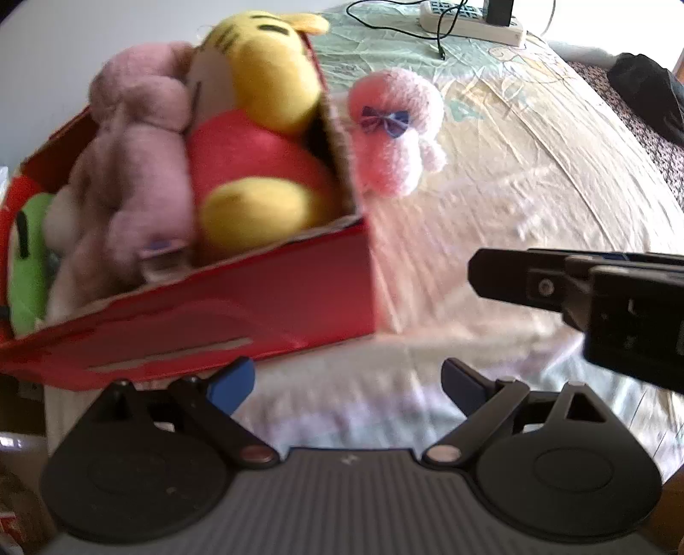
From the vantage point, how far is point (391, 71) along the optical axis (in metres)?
0.209

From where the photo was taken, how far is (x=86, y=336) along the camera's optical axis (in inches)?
3.97

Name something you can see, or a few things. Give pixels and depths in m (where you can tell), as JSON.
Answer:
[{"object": "pale pink plush", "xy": [137, 170], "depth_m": 0.103}, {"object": "dark bag", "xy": [645, 94]}, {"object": "green plush", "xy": [30, 255]}, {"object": "white power strip", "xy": [470, 21]}, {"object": "red shirt", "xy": [256, 127], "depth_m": 0.116}, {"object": "blue bow", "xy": [393, 132], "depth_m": 0.215}]

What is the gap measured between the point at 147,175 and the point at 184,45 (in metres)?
0.099

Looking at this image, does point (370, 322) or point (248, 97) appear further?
point (370, 322)

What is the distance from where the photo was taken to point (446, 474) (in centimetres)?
5.3

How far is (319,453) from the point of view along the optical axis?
0.197 ft

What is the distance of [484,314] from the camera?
0.205 m

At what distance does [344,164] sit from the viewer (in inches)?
3.86

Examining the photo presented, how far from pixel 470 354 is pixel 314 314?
0.112m

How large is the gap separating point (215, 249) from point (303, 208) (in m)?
0.032

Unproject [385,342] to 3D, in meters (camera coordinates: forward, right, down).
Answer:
(0.203, 0.021, 0.037)

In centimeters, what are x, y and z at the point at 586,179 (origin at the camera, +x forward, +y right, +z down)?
(24.0, 23.0, -10.4)

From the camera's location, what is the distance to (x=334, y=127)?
107 mm

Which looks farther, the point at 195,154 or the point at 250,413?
the point at 250,413

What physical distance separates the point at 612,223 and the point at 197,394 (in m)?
0.332

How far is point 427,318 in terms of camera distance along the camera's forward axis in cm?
20.7

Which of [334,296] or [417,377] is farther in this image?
[417,377]
